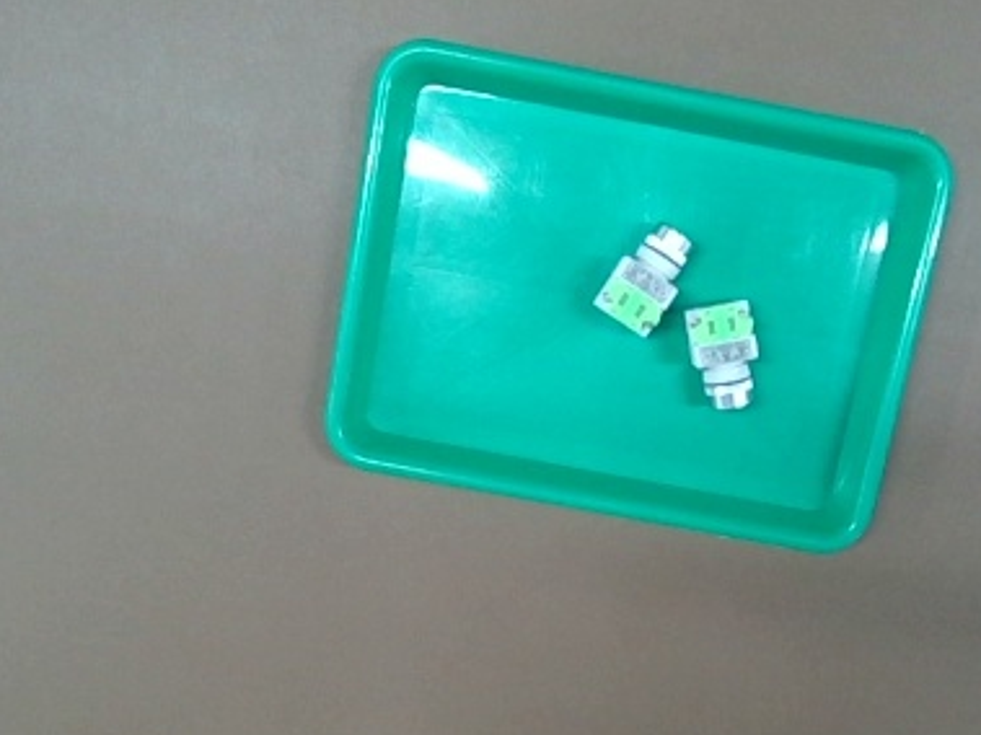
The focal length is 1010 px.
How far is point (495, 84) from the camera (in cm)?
58.3
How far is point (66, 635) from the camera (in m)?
0.661
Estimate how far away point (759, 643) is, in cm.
65.4
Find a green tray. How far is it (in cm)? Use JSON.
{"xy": [518, 174], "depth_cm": 60.1}
